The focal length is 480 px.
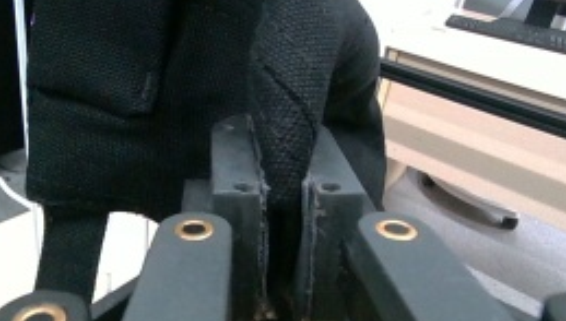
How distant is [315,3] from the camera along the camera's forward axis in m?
0.094

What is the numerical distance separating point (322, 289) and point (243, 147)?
0.031 metres

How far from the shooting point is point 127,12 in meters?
0.110

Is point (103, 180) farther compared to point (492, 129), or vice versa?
point (492, 129)

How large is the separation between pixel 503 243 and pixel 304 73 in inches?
79.27

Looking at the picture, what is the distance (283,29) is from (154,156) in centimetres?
6.1

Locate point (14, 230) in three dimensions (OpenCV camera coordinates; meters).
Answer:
(-0.348, 0.092, 0.584)

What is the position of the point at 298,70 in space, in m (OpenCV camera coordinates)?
(0.003, -0.017, 0.091)

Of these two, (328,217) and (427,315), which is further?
(328,217)

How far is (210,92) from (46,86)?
4.5cm

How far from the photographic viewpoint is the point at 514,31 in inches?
60.42

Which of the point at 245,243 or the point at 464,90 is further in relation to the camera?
the point at 464,90

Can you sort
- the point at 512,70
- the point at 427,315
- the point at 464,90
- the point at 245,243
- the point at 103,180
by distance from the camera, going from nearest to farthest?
the point at 427,315 < the point at 245,243 < the point at 103,180 < the point at 464,90 < the point at 512,70

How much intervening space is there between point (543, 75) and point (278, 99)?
4.372 ft

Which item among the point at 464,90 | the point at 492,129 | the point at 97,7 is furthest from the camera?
the point at 492,129

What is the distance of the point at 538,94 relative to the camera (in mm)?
1245

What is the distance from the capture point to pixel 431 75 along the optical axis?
113.6 cm

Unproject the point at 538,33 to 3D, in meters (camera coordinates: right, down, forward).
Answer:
(0.792, -0.400, 1.561)

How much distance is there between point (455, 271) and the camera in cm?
6.5

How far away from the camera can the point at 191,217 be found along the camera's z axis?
7.4cm

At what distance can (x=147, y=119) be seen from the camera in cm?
12.8

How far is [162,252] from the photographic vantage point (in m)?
0.065
